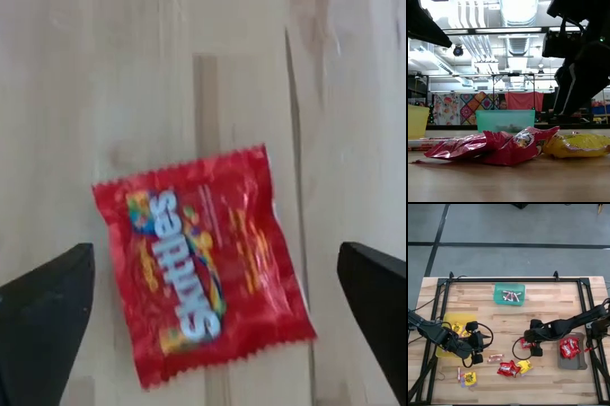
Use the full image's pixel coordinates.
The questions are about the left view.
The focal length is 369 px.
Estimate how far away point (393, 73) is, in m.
0.172
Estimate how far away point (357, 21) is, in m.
0.174
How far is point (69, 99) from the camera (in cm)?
15.7
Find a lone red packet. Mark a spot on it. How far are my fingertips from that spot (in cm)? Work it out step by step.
Where the fingertips would meet: pixel (228, 263), depth ≈ 10.9 cm
Lone red packet: pixel (201, 265), depth ≈ 14.5 cm
Forward = object depth − fingertip depth = 14.5 − 10.9 = 3.6 cm
Right of the fingertips ≈ -0.7 cm
Down from the fingertips ≈ 0.7 cm
Distance = √(forward² + right² + down²) = √(3.6² + (-0.7)² + 0.7²) = 3.7 cm
